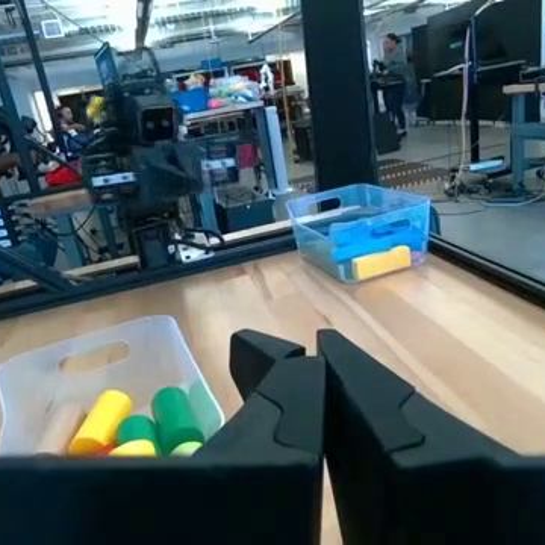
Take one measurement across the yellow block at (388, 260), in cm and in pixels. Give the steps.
True size: about 8.1 cm
Edge pixels: (352, 271), (411, 254)
Apparent size = sqrt((411 - 352)^2 + (271 - 254)^2) = 61 px
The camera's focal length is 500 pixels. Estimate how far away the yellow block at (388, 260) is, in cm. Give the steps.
Depth = focal length * true size / apparent size = 500 * 8.1 / 61 = 66.4 cm
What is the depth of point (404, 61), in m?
4.528
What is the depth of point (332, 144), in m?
2.871
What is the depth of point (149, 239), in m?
0.733
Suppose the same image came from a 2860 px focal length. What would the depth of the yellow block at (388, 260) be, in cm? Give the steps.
Depth = focal length * true size / apparent size = 2860 * 8.1 / 61 = 379.8 cm
